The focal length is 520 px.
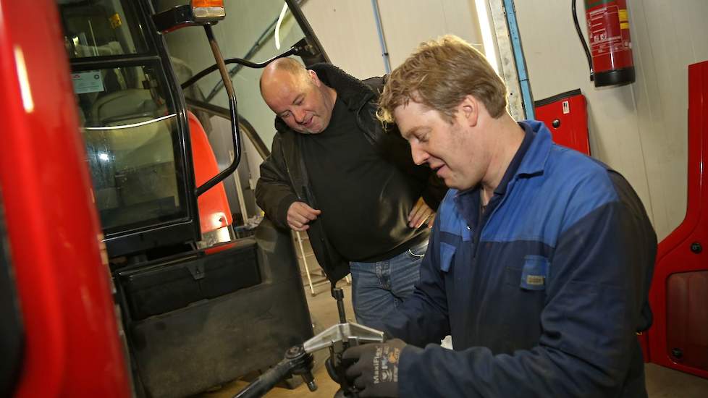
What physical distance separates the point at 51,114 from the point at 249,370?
2.16m

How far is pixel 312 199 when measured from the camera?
97.4 inches

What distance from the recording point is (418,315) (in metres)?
1.57

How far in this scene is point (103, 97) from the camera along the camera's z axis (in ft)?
8.43

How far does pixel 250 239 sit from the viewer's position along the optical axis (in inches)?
108

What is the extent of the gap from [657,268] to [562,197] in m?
1.73

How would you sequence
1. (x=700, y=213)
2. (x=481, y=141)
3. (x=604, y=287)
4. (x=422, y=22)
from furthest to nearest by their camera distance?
1. (x=422, y=22)
2. (x=700, y=213)
3. (x=481, y=141)
4. (x=604, y=287)

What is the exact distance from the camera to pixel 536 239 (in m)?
1.19

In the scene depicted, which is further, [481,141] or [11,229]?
[481,141]

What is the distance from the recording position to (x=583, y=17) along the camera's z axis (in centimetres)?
284

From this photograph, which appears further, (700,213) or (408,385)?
(700,213)

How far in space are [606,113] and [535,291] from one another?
2.08 metres

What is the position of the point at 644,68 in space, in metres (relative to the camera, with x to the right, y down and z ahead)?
(1.49, -0.67, 2.67)

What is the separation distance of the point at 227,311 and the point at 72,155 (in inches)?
75.0

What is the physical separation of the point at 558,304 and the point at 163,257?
86.1 inches

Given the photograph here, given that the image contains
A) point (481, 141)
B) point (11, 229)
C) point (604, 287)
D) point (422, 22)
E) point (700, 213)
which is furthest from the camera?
point (422, 22)

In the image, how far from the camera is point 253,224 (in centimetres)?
689

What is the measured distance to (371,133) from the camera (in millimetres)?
2367

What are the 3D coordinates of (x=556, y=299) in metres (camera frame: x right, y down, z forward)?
(0.43, 0.21, 1.09)

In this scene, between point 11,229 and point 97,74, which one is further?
point 97,74

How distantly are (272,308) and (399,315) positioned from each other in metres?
1.27

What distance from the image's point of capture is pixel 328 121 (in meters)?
2.42

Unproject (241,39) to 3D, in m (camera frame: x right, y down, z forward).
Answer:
(-0.84, -1.19, 3.88)
